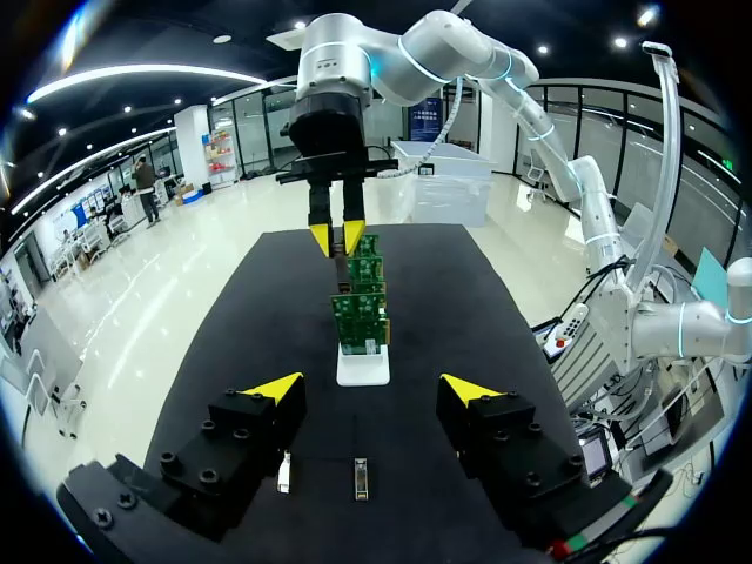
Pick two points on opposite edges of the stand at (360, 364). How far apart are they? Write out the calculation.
Real span ≈ 7.9 cm
Endpoints: (337, 364), (388, 364)
Apparent span = 388 − 337 = 51 px
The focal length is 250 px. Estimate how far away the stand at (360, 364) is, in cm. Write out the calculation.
Depth = focal length × real span ÷ apparent span = 250 × 7.9 ÷ 51 = 38.7 cm
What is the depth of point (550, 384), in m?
0.318
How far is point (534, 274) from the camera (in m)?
1.851
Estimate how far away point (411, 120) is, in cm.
402.6
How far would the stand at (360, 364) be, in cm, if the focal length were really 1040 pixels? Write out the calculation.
Depth = focal length × real span ÷ apparent span = 1040 × 7.9 ÷ 51 = 161.1 cm
